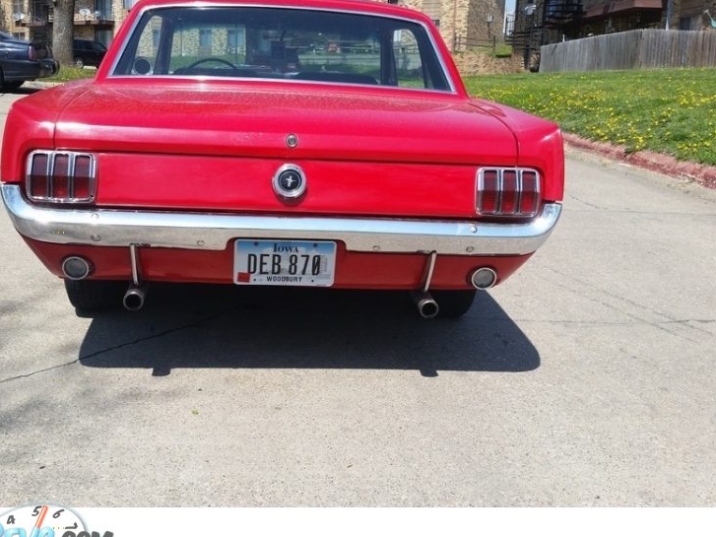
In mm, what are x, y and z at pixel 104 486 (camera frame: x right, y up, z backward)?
(-799, -687, -2751)

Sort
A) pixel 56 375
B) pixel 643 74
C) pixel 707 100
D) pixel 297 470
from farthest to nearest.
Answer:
pixel 643 74 → pixel 707 100 → pixel 56 375 → pixel 297 470

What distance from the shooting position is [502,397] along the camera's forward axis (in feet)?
11.9

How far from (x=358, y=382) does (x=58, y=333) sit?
1448 millimetres

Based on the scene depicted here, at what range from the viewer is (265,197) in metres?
3.20

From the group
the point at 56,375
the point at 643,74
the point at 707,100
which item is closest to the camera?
the point at 56,375

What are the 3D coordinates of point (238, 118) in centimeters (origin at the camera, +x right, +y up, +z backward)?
(-44, 56, -322)

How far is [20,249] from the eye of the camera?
17.9 feet

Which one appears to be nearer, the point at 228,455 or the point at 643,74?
the point at 228,455

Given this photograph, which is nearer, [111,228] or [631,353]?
[111,228]

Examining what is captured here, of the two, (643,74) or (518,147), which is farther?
(643,74)

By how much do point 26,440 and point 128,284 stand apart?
4.54 ft

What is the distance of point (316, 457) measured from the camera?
302 centimetres

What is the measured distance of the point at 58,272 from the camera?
345cm

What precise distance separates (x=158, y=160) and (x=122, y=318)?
1.35 m

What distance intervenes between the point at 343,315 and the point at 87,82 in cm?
170

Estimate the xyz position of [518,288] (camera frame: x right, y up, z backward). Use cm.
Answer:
(96, -12, -524)

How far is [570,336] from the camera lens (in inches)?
175

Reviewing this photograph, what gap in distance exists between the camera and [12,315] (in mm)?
4256

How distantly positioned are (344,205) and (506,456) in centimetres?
108

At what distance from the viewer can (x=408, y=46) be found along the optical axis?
14.7 feet

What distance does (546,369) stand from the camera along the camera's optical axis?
13.0 feet

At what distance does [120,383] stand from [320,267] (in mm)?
957
